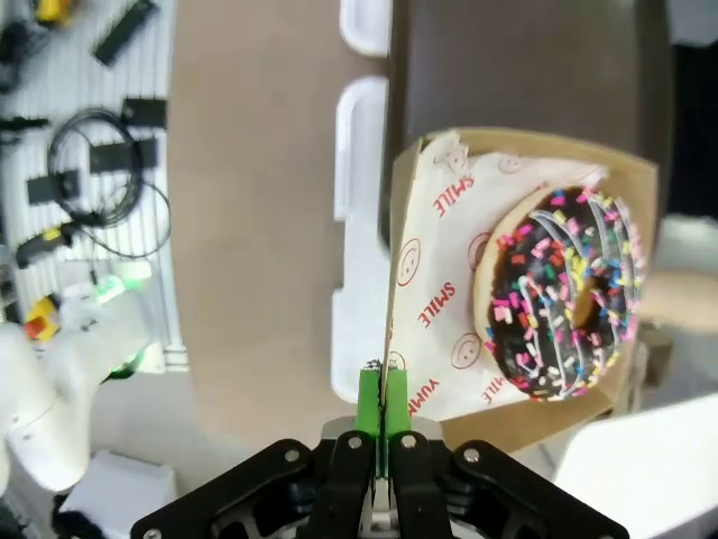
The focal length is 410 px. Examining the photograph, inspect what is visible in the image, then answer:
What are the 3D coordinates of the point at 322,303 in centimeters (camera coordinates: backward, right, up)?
(-59.1, -5.4, -3.7)

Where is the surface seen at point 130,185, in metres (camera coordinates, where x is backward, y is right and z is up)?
(-0.653, -0.422, 0.171)

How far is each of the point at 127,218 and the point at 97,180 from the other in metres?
0.101

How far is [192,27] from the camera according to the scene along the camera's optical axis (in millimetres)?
461

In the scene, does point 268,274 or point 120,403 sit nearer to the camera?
point 268,274

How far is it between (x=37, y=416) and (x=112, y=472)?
1785 mm

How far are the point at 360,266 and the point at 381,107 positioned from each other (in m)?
0.220

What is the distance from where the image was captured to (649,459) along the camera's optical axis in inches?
30.50

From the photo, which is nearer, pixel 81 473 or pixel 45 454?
pixel 45 454

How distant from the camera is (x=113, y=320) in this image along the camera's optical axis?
0.628 metres

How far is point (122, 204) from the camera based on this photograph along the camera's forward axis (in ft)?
2.184

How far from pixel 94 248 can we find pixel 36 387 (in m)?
0.372

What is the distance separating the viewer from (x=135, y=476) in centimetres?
171.5

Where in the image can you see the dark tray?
(527, 67)

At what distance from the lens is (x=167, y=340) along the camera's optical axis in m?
0.763

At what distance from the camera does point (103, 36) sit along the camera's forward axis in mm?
554

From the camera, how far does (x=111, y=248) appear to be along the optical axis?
69.7 cm

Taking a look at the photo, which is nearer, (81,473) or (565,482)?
(81,473)
